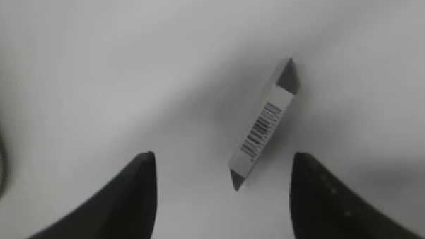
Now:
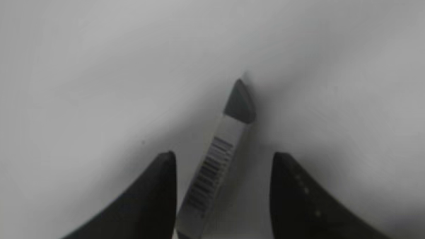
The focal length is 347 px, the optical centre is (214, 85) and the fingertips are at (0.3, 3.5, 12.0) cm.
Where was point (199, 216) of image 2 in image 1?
[249, 159]
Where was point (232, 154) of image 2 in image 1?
[280, 116]
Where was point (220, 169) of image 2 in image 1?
[269, 127]
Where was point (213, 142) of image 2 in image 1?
[265, 106]
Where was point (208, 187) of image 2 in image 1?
[258, 139]
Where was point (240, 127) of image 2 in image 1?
[288, 97]
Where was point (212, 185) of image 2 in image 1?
[262, 138]
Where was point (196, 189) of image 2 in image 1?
[248, 140]
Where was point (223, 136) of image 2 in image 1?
[274, 102]
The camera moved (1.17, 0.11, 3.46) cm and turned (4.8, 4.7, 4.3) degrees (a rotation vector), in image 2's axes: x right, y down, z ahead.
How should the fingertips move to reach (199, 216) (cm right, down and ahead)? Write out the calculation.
Same point in image 1: (249, 159)
Lens distortion: small
With the camera's turn undone = (249, 159) rotated by (-4.8, -4.7, -4.3) degrees = (227, 188)
Parallax in x = 227 − 199 = 28 px
Pixels from centre = 227 − 214 = 13 px
Depth = (focal length × move right − pixels from centre × move ahead) ÷ parallax = (347 × 1.17 − 13 × 3.46) ÷ 28 = (405.99 − 44.98) ÷ 28 = 361.01 ÷ 28 = 12.9 cm
Right of the camera = (x − centre x) × depth ÷ focal length = (199 − 214) × 12.9 ÷ 347 = -0.6 cm
Down from the camera = (y − centre y) × depth ÷ focal length = (216 − 85) × 12.9 ÷ 347 = 4.9 cm
Offset = (right, down, depth) − fingertips = (-0.6, 4.9, 12.9) − (0.3, 3.5, 12.0) = (-0.9, 1.4, 0.9) cm
Would closing now pinch that exact spot? maybe
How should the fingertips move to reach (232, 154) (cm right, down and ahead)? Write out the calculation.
Same point in image 1: (280, 116)
Lens distortion: small
With the camera's turn undone = (280, 116) rotated by (-4.8, -4.7, -4.3) degrees = (255, 141)
Parallax in x = 255 − 232 = 23 px
Pixels from centre = 255 − 214 = 41 px
Depth = (focal length × move right − pixels from centre × move ahead) ÷ parallax = (347 × 1.17 − 41 × 3.46) ÷ 23 = (405.99 − 141.86) ÷ 23 = 264.13 ÷ 23 = 11.5 cm
Right of the camera = (x − centre x) × depth ÷ focal length = (232 − 214) × 11.5 ÷ 347 = 0.6 cm
Down from the camera = (y − centre y) × depth ÷ focal length = (154 − 85) × 11.5 ÷ 347 = 2.3 cm
Offset = (right, down, depth) − fingertips = (0.6, 2.3, 11.5) − (0.3, 3.5, 12.0) = (0.3, -1.2, -0.5) cm
Would closing now pinch that exact spot? maybe
